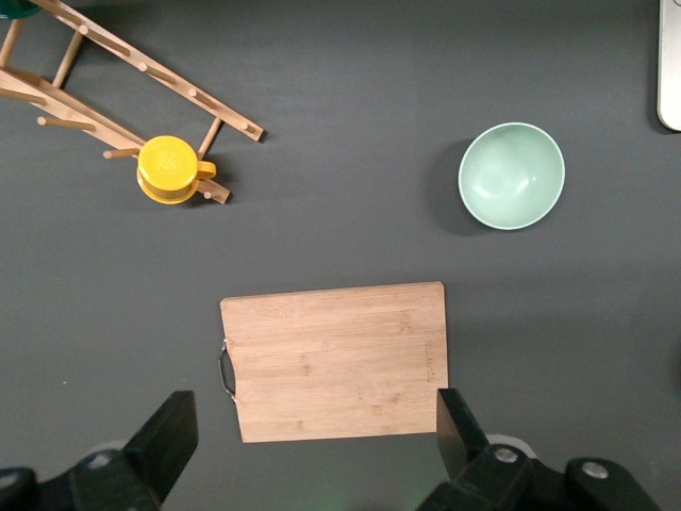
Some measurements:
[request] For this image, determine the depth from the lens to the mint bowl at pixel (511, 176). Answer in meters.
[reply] 0.57 m
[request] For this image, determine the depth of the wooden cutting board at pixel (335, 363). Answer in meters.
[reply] 0.63 m
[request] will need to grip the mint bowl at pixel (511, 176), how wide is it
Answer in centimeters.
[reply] 14 cm
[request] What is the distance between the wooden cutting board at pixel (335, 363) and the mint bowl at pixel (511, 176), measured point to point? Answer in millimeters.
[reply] 370 mm
